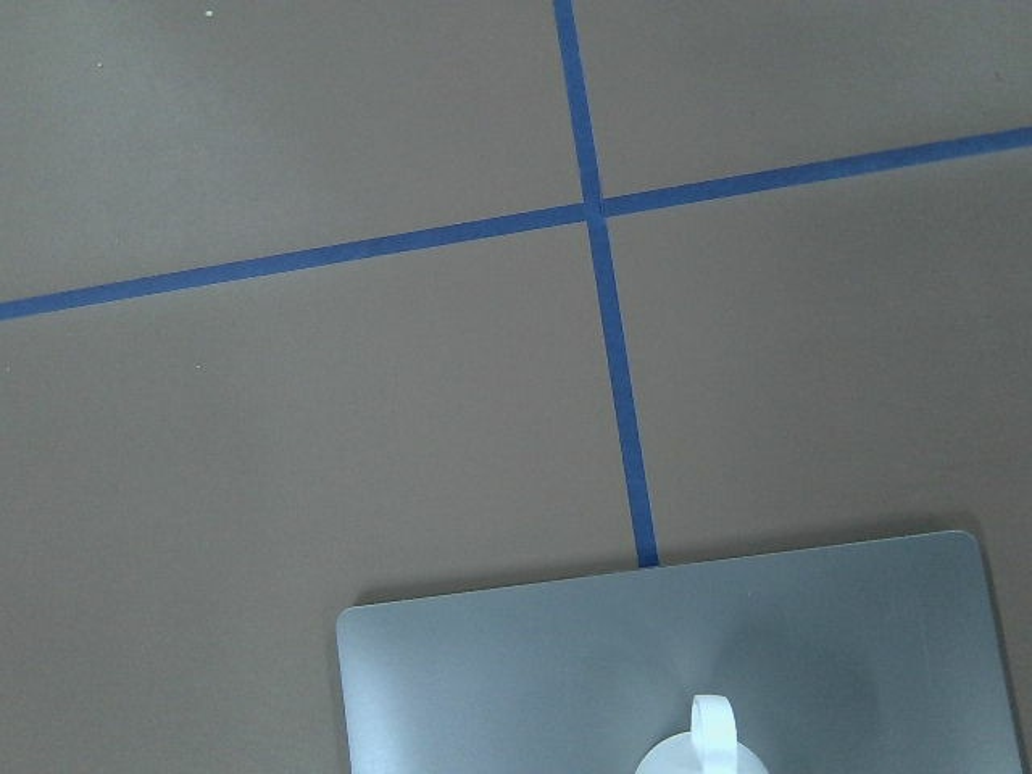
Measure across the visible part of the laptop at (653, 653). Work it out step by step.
Physical span ≈ 31.0 cm
Endpoints: (339, 653), (1000, 653)
Span in pixels = 1000 - 339 = 661 px
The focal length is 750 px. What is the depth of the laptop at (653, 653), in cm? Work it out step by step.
Distance = focal length × physical span / span in pixels = 750 × 31.0 / 661 = 35.2 cm
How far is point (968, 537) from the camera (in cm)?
34.4
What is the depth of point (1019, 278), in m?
0.361
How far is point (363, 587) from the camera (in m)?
0.384
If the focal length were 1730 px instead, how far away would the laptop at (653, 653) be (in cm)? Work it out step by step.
Distance = focal length × physical span / span in pixels = 1730 × 31.0 / 661 = 81.1 cm
